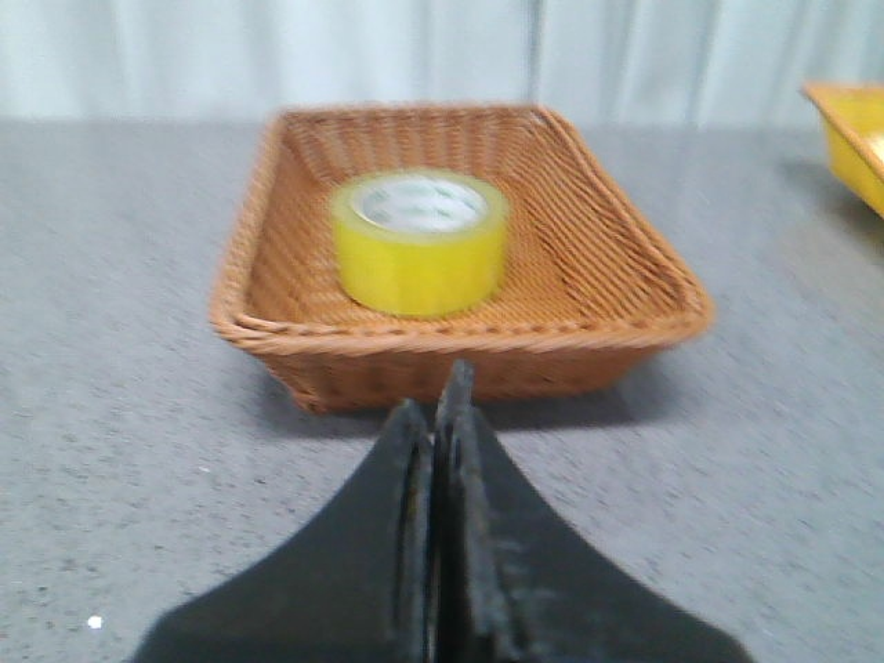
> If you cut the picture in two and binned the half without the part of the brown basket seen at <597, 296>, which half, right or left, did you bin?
left
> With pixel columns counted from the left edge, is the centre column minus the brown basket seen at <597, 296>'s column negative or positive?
negative
